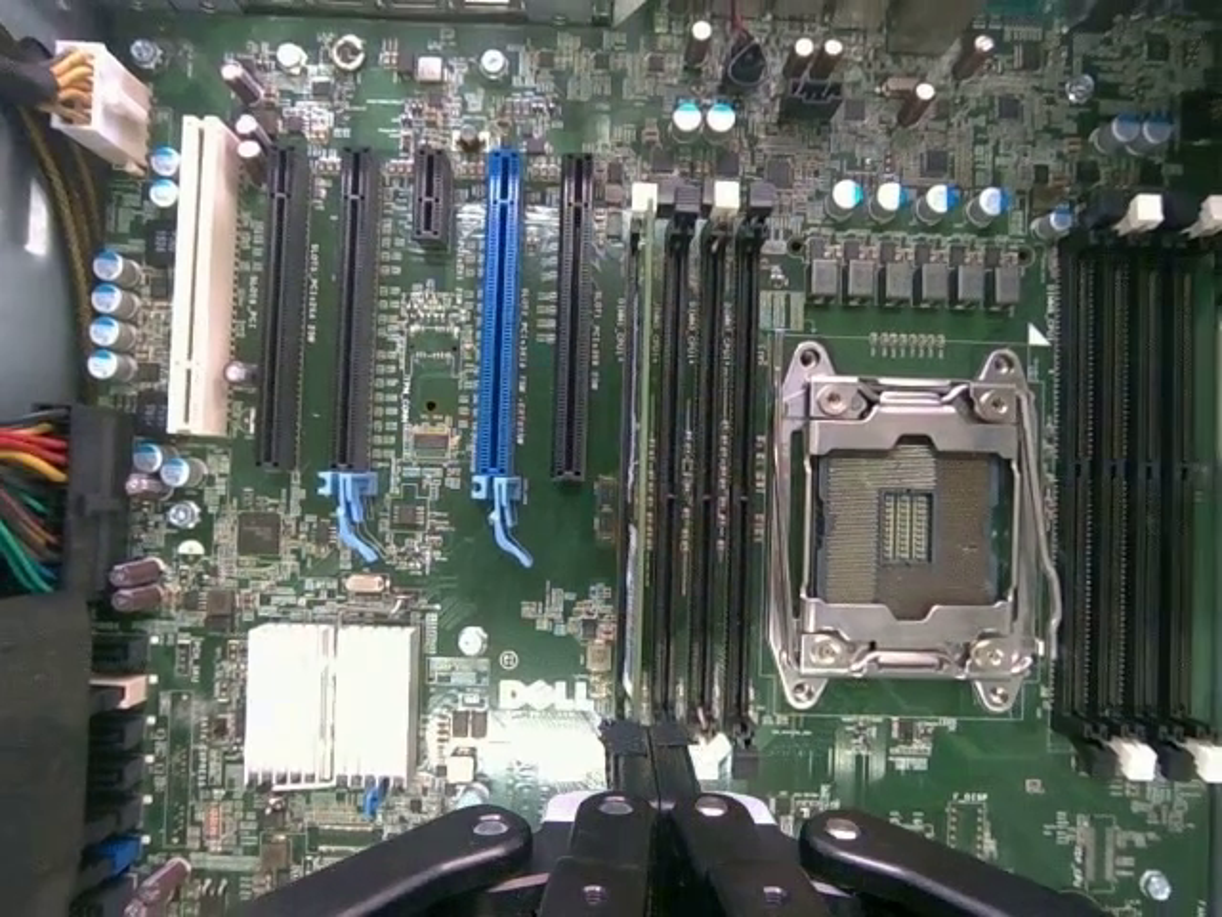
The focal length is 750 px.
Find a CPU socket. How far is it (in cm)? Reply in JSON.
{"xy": [909, 562], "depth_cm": 21.1}
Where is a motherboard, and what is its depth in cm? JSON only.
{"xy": [655, 362], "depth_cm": 21.3}
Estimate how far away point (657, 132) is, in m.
0.216
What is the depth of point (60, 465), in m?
0.188
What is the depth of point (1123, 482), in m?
0.212
